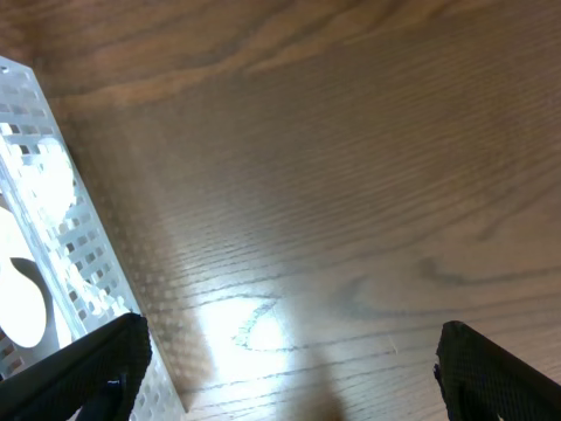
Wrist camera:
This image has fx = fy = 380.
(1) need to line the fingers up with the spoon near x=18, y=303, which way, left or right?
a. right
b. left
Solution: b.
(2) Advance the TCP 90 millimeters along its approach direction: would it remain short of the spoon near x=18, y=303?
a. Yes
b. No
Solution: a.
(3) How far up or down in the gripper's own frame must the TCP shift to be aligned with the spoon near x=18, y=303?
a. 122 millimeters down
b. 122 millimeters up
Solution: a.
